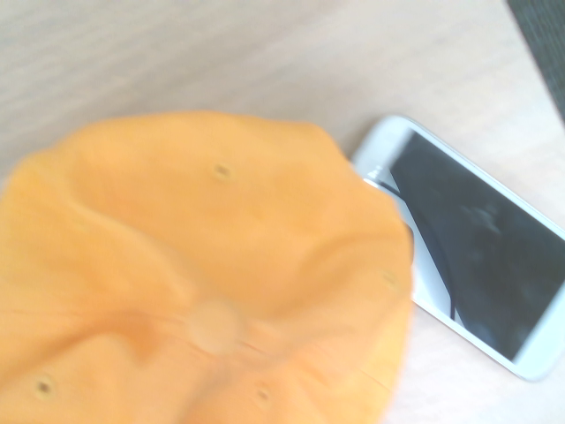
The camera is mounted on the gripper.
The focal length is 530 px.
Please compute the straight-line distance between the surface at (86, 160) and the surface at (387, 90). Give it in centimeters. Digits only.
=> 13.7
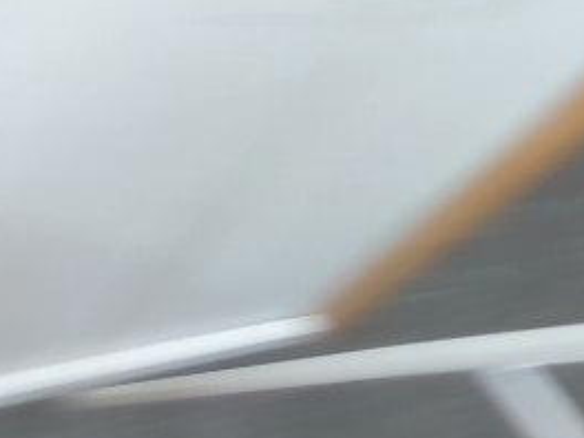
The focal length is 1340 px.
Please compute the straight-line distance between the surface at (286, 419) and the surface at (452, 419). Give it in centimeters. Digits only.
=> 22.3
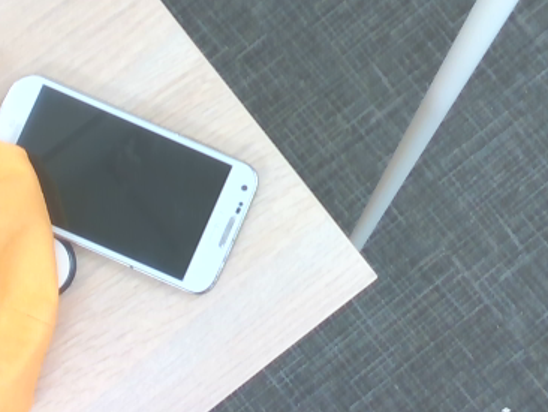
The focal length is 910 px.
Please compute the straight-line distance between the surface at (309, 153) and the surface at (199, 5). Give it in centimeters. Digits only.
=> 23.8
